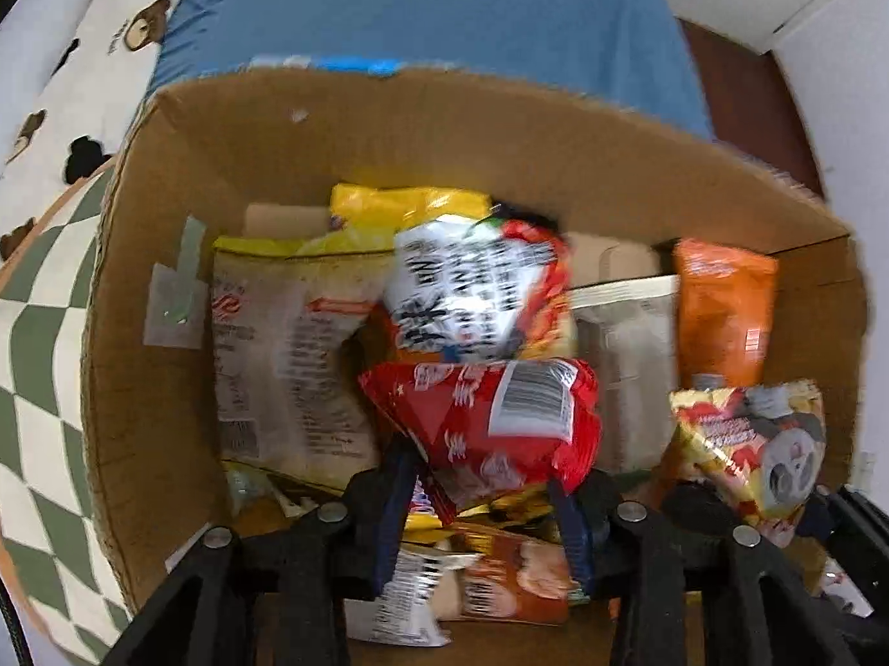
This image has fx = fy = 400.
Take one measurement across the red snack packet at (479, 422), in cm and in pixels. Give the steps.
Actual span ≈ 3.8 cm
Endpoints: (479, 363), (481, 502)
Span in the image = √((481 - 479)² + (502 - 363)²) = 139 px
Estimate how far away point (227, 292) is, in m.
0.14
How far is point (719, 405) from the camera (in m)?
0.10
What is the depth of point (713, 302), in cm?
19.9
